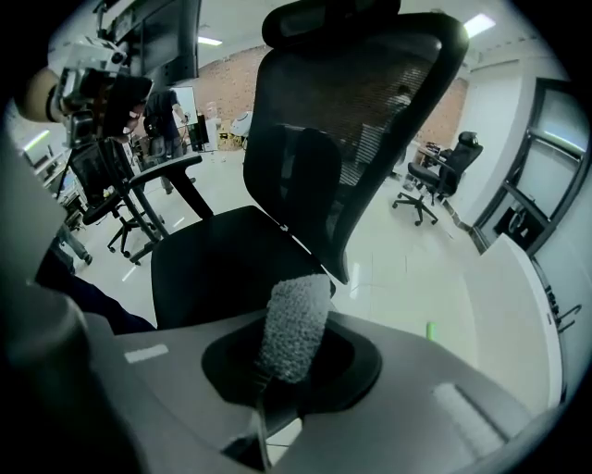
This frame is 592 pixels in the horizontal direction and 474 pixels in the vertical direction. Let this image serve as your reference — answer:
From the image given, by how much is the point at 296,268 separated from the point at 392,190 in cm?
229.6

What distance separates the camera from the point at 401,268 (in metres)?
0.953

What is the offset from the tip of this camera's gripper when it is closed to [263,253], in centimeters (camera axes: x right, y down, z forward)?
(-9.6, -0.7, 29.5)

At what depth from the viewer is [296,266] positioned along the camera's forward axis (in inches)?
14.95

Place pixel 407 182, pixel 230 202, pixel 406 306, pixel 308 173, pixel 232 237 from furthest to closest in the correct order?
1. pixel 407 182
2. pixel 230 202
3. pixel 406 306
4. pixel 232 237
5. pixel 308 173

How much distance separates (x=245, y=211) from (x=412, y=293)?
1186mm

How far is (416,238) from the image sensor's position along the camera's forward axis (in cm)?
118.5

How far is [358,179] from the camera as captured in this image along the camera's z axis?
18.6 cm

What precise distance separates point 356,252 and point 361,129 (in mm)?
1003

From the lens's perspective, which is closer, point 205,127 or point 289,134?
point 289,134

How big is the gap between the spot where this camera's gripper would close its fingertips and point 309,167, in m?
0.240

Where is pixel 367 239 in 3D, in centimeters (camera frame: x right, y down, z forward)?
(61.2, 1.7, 115.2)

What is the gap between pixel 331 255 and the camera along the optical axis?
0.276 meters

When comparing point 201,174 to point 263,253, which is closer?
point 263,253

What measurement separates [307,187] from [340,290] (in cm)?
76.5

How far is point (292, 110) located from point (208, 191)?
182.9 centimetres

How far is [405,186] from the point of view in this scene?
202.2cm

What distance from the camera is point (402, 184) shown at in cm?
208.2

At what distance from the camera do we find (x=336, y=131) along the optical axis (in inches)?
7.54

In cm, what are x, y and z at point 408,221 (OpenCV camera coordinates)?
(127.5, -18.2, 136.2)

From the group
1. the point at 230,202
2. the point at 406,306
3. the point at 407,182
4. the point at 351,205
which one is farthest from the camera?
the point at 407,182

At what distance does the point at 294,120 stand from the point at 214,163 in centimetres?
299.7

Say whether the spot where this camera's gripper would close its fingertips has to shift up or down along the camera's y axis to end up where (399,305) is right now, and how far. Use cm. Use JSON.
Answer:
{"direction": "down", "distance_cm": 40.2}

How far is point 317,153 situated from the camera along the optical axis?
0.229 m

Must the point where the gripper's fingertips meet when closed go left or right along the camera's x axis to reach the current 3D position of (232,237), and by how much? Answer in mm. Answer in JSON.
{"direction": "left", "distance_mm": 207}

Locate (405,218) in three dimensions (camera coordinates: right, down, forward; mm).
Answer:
(1274, -230, 1406)

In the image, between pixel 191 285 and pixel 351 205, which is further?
pixel 191 285
